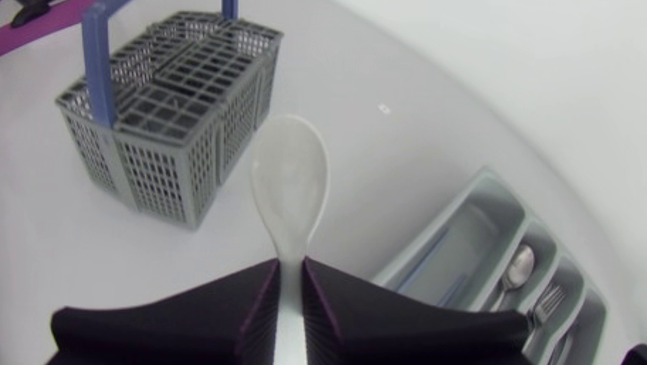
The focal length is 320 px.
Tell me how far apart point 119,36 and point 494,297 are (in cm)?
75.2

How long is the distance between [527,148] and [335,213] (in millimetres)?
469

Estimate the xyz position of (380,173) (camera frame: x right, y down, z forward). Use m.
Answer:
(0.073, -0.011, 0.408)

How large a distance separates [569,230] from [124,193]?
2.145ft

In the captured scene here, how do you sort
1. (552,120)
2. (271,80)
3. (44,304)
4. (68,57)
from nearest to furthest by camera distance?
(44,304), (271,80), (68,57), (552,120)

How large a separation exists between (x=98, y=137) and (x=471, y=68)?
684mm

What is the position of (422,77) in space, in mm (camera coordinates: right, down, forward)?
(205, -213, 617)

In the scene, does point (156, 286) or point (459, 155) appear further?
point (459, 155)

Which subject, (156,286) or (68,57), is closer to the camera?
(156,286)

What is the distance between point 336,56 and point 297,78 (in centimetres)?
13.3

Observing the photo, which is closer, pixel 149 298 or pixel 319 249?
pixel 149 298

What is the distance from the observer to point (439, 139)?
1.608 feet

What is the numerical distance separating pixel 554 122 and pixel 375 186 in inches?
17.48

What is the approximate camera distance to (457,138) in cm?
50.8

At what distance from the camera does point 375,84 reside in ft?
1.804

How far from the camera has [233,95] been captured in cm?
25.8

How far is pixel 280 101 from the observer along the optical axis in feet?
1.493

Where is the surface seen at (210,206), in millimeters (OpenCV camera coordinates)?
(-116, 25, 318)

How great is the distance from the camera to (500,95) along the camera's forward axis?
59.8 centimetres

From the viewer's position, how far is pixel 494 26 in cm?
53.7

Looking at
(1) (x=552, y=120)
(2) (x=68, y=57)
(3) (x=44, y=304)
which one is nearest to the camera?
(3) (x=44, y=304)

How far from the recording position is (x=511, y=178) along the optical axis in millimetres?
482

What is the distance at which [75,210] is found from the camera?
26.8cm
